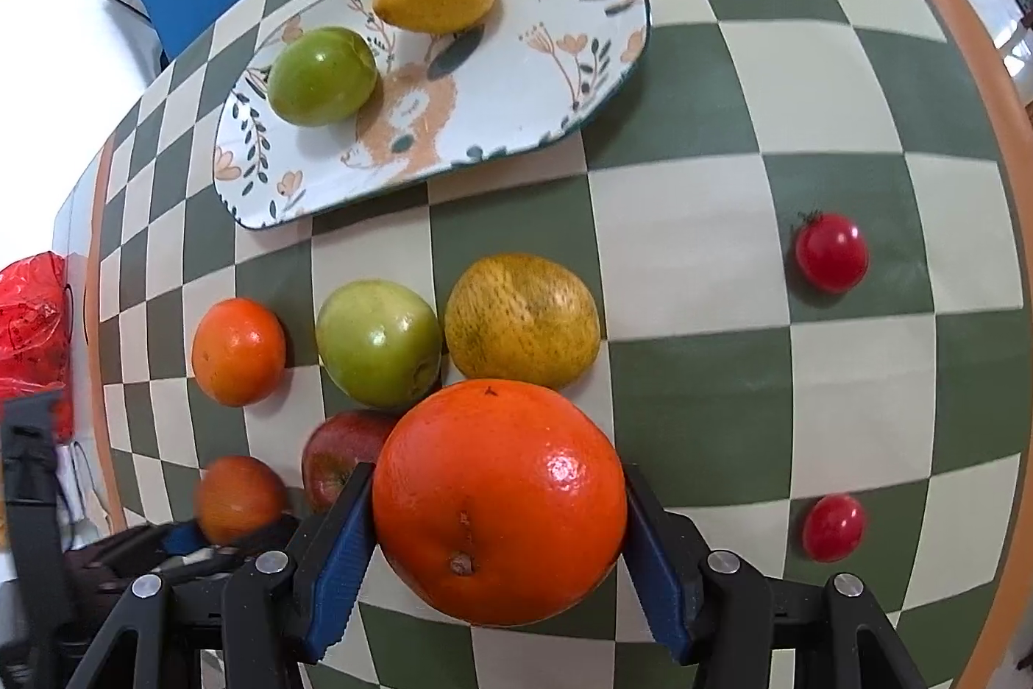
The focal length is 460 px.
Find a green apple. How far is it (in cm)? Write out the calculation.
Location: (378, 338)
Opposite edges: (373, 406), (382, 280)
Span in the image = √((382 − 373)² + (406 − 280)²) = 126 px
Real span ≈ 5.4 cm
Depth = focal length × real span / span in the image = 460 × 5.4 / 126 = 19.7 cm
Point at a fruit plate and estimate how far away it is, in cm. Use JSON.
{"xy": [562, 39], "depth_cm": 18.0}
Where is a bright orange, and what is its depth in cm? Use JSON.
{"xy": [497, 484], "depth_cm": 8.2}
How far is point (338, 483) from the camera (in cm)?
17.8
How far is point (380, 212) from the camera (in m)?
0.23
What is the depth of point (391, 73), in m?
0.22
